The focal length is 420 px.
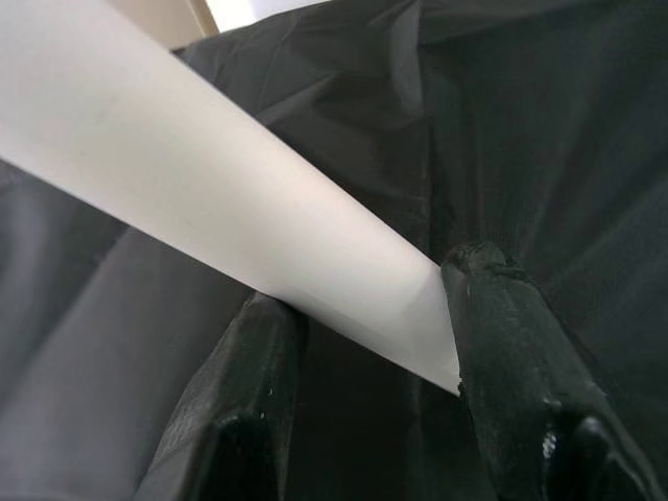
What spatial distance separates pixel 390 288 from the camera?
8.6 centimetres

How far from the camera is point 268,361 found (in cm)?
6.7

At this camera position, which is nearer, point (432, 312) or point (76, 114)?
point (76, 114)

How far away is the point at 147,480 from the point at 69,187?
1.82 inches

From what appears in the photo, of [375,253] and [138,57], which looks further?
[375,253]

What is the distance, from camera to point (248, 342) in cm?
7.1

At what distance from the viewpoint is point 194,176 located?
0.066 metres

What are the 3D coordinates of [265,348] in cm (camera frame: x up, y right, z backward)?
(-1.7, -1.1, -7.0)

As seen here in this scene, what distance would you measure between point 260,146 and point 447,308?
0.054 metres

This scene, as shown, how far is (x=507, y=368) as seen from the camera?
62mm

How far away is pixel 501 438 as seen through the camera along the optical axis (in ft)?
0.210

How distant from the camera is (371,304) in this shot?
0.086 meters

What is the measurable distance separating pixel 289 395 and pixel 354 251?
0.094ft

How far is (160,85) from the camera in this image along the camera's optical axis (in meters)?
0.062

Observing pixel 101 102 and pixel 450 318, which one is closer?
pixel 101 102

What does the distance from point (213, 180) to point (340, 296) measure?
0.109 feet

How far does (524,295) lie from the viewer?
0.069m

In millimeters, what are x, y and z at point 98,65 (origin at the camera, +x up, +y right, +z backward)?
(25, -33, -60)

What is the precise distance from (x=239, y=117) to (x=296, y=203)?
0.056ft

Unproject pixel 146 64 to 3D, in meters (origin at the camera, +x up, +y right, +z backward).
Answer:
(0.026, -0.027, -0.062)
